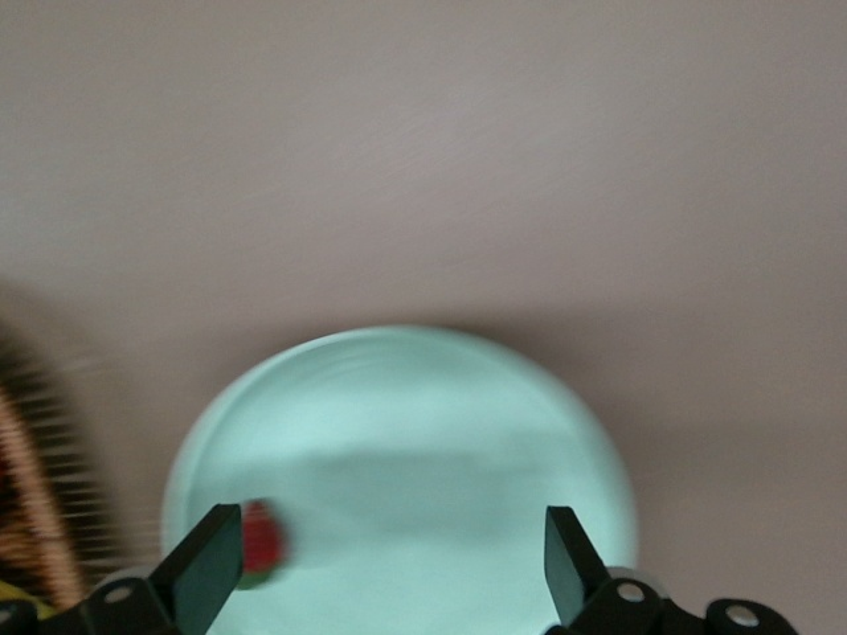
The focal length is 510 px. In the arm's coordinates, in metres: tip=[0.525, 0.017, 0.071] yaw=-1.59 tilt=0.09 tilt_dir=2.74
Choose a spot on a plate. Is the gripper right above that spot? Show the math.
Plate: pixel (437, 412)
Spot straight below the gripper: (410, 430)
Error right in the image: about 0.012 m
Error up in the image: about 0.008 m
Image right, in the arm's axes = (cos(yaw), sin(yaw)) = (cos(-1.59), sin(-1.59)) = (-0.019, -1.000)
Image up, in the arm's axes = (-sin(yaw), cos(yaw)) = (1.000, -0.019)
Move = error right * image right + error up * image up = 0.012 * (-0.019, -1.000) + 0.008 * (1.000, -0.019) = (0.008, -0.012) m
Target = tip + move = (0.525, 0.017) + (0.008, -0.012) = (0.533, 0.005) m
Distance to move = sqrt(0.008^2 + (-0.012)^2) = 0.014 m
Lined up (within 0.02 m)? 0.014 < 0.02, so yes
